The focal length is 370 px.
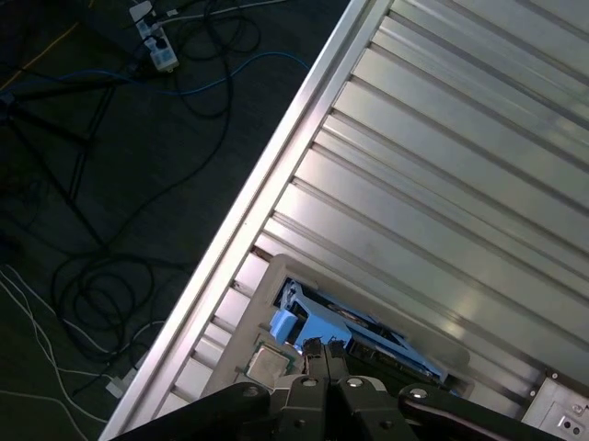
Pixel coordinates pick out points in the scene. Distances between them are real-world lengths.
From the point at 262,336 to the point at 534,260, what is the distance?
0.917ft

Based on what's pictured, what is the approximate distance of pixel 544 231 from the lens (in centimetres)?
36.3

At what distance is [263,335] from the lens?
34.0 centimetres

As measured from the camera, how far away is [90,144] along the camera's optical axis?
118.1cm

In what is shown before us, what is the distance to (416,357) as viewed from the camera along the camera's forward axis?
252 mm

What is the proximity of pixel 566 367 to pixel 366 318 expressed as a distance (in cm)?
21.3

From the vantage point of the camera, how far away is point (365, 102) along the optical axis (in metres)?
0.365

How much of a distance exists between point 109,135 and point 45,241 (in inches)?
16.00

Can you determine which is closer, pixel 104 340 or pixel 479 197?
pixel 479 197

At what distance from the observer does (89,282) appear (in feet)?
3.876

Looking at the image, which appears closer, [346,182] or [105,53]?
[346,182]

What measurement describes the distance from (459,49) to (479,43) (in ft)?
0.071

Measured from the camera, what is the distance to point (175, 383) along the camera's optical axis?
0.356 meters

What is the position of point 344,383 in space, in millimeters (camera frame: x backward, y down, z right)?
(-117, 51, 16)

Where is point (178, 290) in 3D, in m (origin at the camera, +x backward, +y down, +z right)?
(-1.180, 0.214, -0.378)

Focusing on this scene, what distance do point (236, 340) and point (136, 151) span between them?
1.014 metres

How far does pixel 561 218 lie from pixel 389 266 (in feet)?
0.596

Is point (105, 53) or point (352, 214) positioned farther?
point (105, 53)

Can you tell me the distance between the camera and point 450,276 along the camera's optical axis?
360 millimetres

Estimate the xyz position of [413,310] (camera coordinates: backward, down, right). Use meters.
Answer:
(-0.359, 0.085, 0.118)

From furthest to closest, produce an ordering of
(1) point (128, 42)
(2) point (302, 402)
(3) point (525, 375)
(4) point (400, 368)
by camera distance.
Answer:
(1) point (128, 42) > (3) point (525, 375) > (4) point (400, 368) > (2) point (302, 402)

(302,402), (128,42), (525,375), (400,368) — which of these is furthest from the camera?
(128,42)

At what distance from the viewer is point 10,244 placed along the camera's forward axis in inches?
46.53
